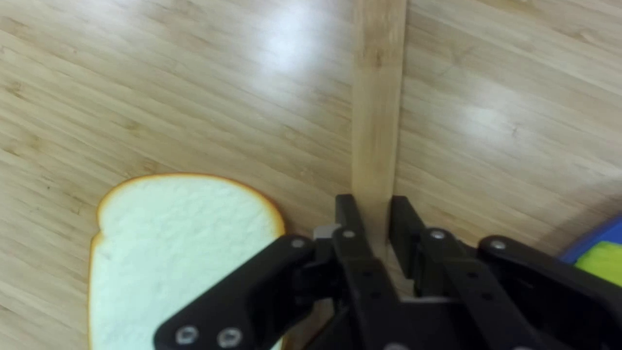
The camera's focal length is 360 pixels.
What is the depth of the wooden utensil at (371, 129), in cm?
16.1
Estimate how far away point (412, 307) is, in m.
0.093
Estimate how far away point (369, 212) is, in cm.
16.9
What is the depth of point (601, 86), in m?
0.169
